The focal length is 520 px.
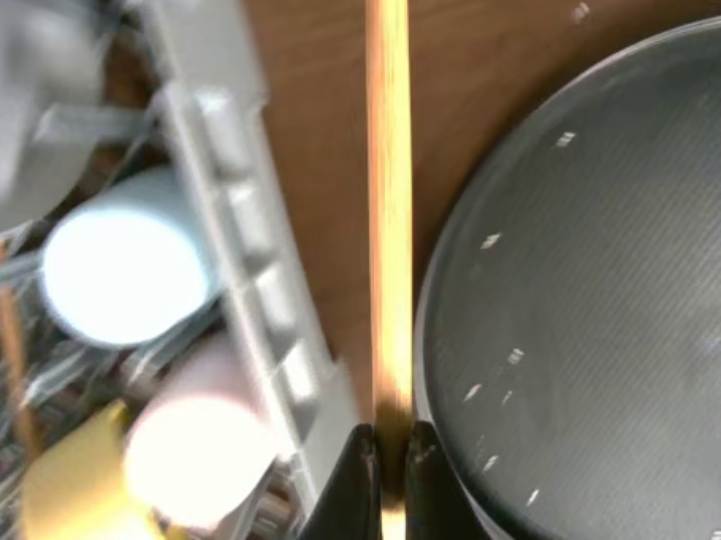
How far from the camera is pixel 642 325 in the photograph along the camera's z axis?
0.298 metres

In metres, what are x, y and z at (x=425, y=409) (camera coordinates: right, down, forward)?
(0.040, 0.084, 0.309)

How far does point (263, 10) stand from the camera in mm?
278

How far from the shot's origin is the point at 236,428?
22.3cm

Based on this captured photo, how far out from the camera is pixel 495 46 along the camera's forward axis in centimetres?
27.1

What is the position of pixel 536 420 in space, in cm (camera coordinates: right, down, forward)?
(11.2, 9.6, 31.9)

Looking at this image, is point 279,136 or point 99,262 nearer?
point 99,262

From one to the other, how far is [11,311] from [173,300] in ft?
0.534

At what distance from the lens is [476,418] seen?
1.057 feet

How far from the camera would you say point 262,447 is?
0.227m

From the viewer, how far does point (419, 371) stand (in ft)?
0.989

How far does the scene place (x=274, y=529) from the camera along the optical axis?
0.344 m

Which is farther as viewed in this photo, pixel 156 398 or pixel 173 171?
pixel 173 171

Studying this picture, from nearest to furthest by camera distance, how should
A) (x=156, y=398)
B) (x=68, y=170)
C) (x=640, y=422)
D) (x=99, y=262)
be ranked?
(x=99, y=262) → (x=156, y=398) → (x=68, y=170) → (x=640, y=422)

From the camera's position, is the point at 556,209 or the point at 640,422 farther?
the point at 640,422

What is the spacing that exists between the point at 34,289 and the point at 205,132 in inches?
6.74

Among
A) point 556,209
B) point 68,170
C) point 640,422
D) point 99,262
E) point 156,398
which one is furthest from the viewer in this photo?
point 640,422

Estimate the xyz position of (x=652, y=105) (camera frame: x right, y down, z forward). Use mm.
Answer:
(159, -90, 267)

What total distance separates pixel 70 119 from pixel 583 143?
0.248m

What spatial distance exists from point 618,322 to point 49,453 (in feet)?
1.014

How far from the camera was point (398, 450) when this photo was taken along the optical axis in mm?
92

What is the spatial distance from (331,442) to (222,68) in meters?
0.190

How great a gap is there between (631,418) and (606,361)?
0.144ft
